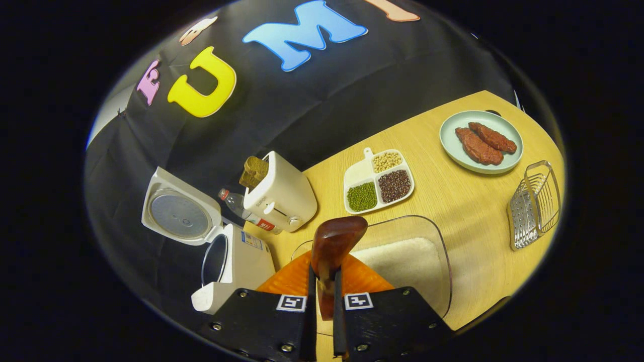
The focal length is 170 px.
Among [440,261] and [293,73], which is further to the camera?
[293,73]

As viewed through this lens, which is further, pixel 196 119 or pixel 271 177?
pixel 196 119

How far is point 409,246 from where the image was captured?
20.3 centimetres

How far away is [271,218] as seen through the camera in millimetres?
369

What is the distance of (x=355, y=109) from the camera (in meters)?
0.468

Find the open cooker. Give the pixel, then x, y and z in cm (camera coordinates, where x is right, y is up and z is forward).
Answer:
(237,266), at (-16.5, -17.9, 24.2)

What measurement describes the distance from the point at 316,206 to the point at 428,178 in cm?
27.5

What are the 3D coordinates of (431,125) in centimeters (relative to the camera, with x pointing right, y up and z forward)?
(28.6, 17.6, 32.4)

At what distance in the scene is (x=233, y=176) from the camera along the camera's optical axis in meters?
0.651

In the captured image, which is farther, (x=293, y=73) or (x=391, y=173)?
(x=293, y=73)

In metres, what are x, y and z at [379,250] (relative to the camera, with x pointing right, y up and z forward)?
(0.092, -0.121, 0.233)

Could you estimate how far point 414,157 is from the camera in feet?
1.040

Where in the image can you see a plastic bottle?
(233, 201)

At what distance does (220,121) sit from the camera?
466mm

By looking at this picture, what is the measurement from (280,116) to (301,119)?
0.070 m

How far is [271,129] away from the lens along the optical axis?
517mm

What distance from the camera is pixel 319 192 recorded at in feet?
1.525

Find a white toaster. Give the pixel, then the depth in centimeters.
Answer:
[279, 193], 33.7 centimeters

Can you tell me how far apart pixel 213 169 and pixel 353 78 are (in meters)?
0.698

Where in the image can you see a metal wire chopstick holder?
(536,203)

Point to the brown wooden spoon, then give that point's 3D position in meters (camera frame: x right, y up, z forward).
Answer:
(337, 239), at (0.007, -0.029, 0.072)

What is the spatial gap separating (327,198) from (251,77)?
0.502 m
